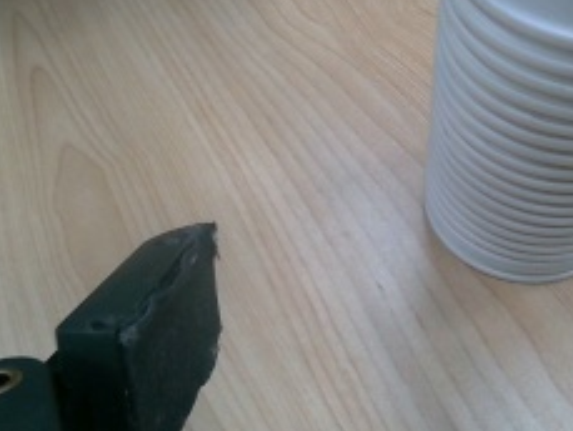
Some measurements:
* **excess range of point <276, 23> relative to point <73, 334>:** 8.1 inches
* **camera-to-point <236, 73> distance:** 10.2 inches
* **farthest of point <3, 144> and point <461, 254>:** point <3, 144>
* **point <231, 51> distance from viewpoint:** 10.6 inches
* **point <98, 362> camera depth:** 2.7 inches
